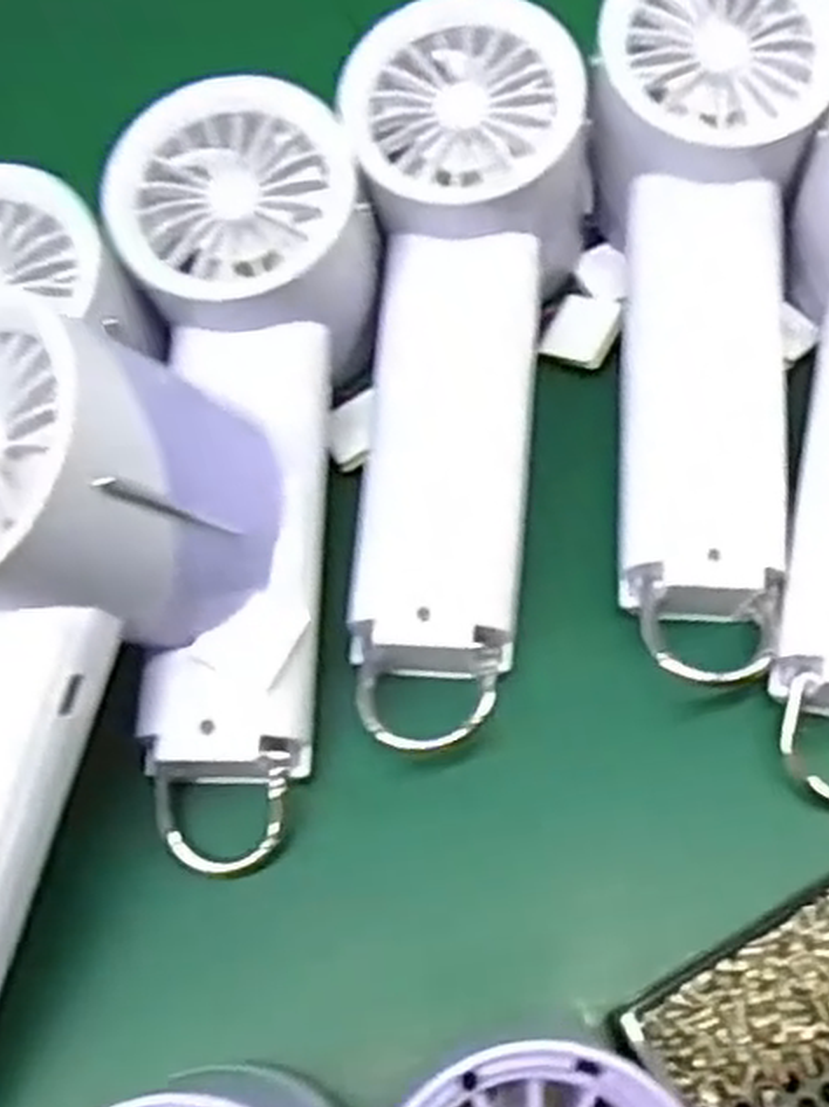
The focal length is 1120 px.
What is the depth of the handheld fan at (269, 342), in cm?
28.4
